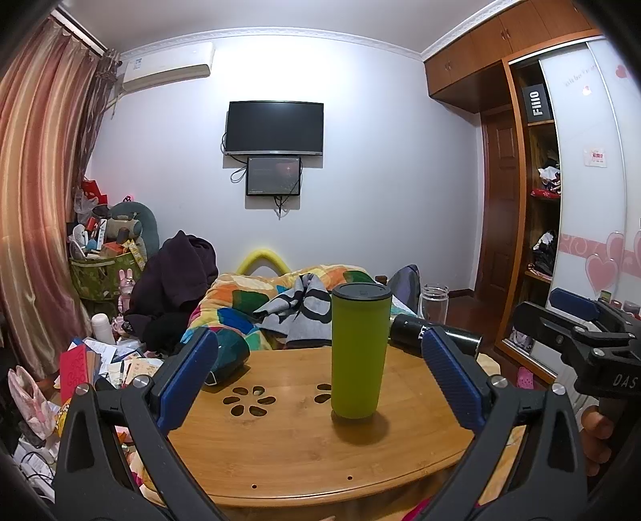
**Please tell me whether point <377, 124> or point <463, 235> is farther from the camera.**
point <463, 235>

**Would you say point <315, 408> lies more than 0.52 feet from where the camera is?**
yes

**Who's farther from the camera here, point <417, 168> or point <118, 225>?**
point <417, 168>

